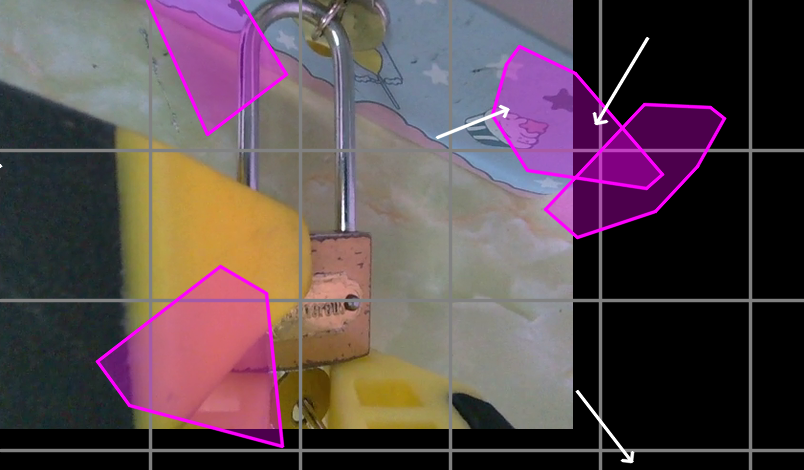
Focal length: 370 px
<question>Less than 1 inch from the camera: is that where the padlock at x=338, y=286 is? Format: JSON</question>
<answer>{"result": false}</answer>
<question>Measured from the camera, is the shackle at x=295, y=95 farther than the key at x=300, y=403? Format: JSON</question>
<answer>{"result": true}</answer>
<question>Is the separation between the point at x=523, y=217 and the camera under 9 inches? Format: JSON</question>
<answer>{"result": true}</answer>
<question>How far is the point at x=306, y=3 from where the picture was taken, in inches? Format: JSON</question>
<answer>{"result_in": 3.1}</answer>
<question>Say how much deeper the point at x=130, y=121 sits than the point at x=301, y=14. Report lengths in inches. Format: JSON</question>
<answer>{"result_in": 1.5}</answer>
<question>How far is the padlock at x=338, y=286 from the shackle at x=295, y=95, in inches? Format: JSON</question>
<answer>{"result_in": 2.9}</answer>
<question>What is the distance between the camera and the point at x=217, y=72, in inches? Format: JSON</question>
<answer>{"result_in": 4.8}</answer>
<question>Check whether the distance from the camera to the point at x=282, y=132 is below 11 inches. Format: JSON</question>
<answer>{"result": true}</answer>
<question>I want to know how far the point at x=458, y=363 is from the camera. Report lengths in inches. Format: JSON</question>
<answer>{"result_in": 4.4}</answer>
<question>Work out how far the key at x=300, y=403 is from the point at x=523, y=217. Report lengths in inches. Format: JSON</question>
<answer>{"result_in": 3.7}</answer>
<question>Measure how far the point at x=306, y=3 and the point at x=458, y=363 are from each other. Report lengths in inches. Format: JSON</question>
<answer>{"result_in": 4.3}</answer>
